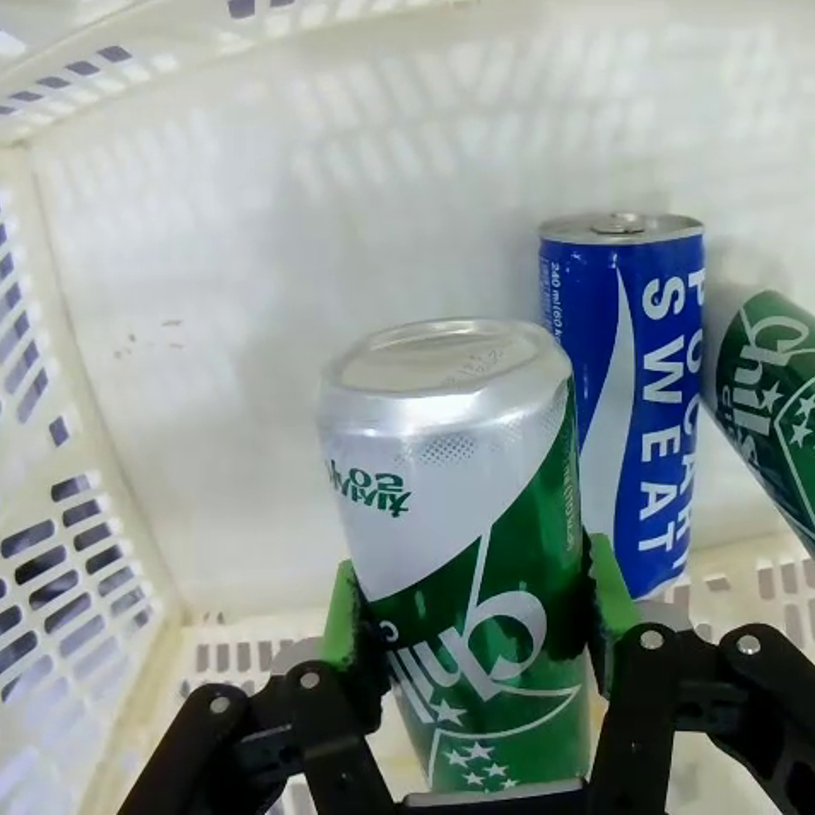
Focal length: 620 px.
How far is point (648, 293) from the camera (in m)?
0.168
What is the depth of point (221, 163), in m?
0.193
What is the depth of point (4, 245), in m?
0.176
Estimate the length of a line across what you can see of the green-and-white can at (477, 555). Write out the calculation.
Real size ≈ 4.7 cm
Opposite edges: (355, 564), (581, 548)
Apparent size = √((581 − 355)² + (564 − 548)²) = 227 px
